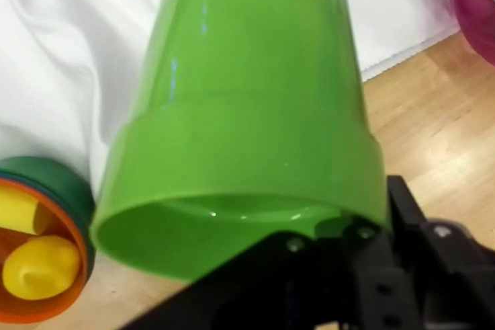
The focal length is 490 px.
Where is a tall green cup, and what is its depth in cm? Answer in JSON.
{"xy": [245, 160], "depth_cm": 11.1}
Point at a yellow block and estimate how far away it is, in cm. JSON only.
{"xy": [12, 211], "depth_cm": 33.5}
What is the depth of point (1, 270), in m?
0.392
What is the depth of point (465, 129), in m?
0.384
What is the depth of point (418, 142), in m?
0.388
